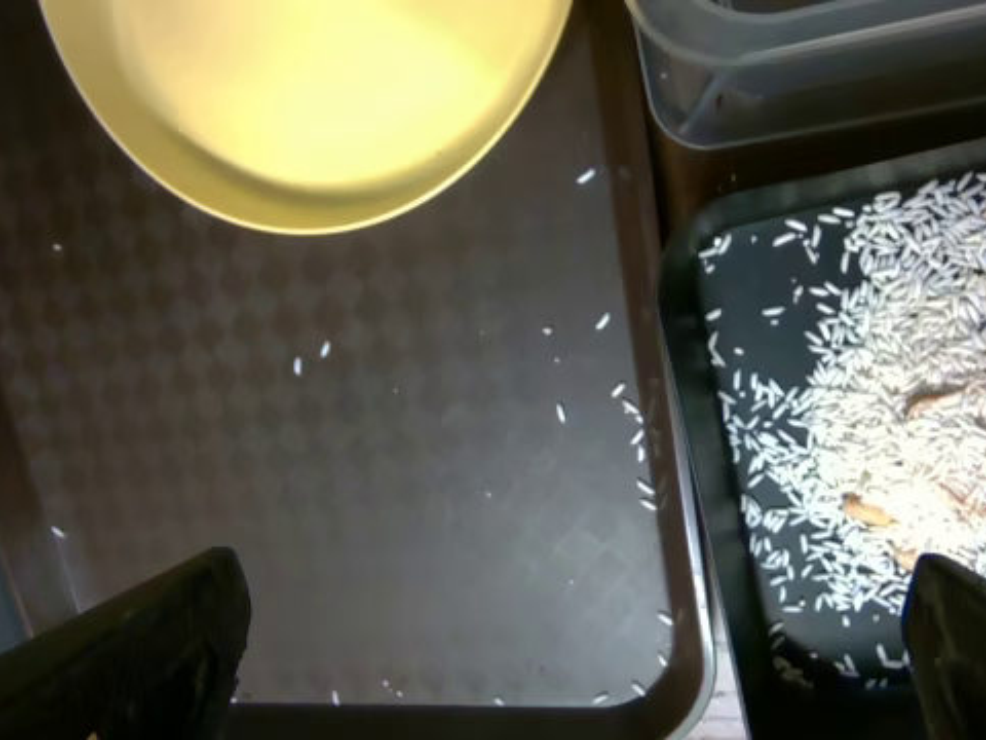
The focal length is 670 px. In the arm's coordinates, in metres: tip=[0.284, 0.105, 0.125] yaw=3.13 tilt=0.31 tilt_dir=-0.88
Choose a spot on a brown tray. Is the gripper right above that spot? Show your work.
Brown tray: at (471, 572)
Going straight down, the gripper lands at: (650, 396)
Gap right in the image ≈ -0.066 m
Gap up in the image ≈ -0.074 m
Image right, in the arm's axes = (cos(yaw), sin(yaw)) = (cos(3.13), sin(3.13)) = (-1.000, 0.012)
Image up, in the arm's axes = (-sin(yaw), cos(yaw)) = (-0.012, -1.000)
Move = gap right × image right + gap up × image up = -0.066 × (-1.000, 0.012) + (-0.074) × (-0.012, -1.000) = (0.067, 0.073) m
Target = tip + move = (0.284, 0.105) + (0.067, 0.073) = (0.351, 0.178) m
Length of the move = √(0.067² + 0.073²) = 0.099 m
Lined up (within 0.02 m)? 0.099 ≥ 0.02, so no
